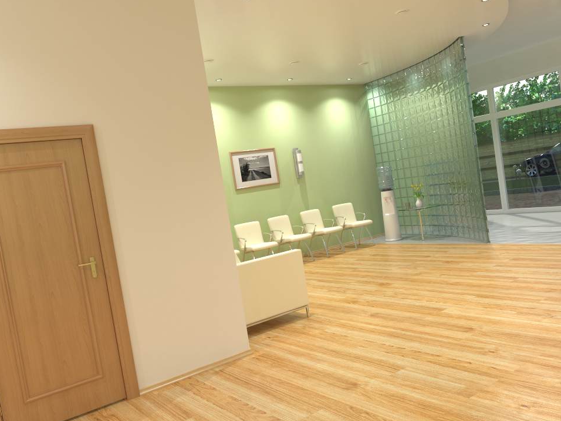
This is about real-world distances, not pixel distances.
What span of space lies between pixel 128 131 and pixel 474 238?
6.79 m

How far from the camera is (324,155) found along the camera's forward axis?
34.9ft

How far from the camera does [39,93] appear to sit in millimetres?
3760

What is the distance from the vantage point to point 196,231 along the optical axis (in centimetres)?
441

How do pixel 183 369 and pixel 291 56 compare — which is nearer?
pixel 183 369

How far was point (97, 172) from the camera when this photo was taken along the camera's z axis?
156 inches

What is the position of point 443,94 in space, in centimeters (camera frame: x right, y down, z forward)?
(293, -208, 932)

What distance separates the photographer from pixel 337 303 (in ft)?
19.6

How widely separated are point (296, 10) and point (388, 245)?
532 centimetres

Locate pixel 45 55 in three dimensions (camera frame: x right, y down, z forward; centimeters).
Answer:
(-170, -112, 380)

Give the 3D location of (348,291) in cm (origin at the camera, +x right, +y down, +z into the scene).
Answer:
(85, 102, 654)

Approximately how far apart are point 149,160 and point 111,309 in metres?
1.21

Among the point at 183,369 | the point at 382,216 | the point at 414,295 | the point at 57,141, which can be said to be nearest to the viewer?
the point at 57,141

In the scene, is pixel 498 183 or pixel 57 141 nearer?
pixel 57 141

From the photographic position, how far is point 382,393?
134 inches

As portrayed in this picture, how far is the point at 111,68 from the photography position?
407cm

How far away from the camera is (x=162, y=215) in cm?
425

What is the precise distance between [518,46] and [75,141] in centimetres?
958

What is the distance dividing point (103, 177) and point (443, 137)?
7.15 m

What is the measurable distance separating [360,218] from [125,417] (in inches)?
317

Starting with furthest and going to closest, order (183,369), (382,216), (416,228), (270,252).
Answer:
(382,216) → (416,228) → (270,252) → (183,369)

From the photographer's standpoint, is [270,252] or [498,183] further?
[498,183]

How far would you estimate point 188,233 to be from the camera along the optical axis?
437 cm
